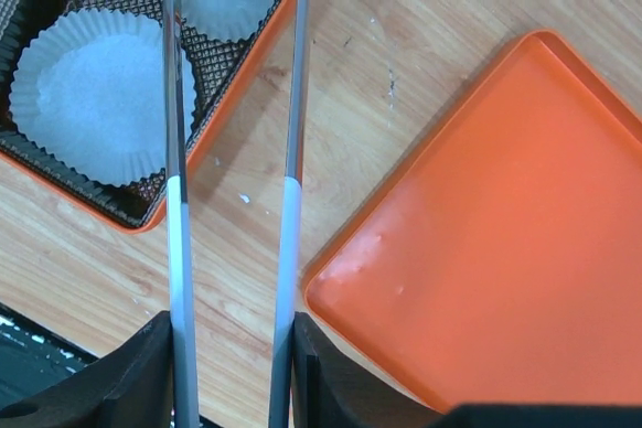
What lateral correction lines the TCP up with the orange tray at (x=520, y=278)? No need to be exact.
right by 17 centimeters
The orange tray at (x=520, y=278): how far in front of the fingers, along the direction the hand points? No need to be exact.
about 10 centimeters
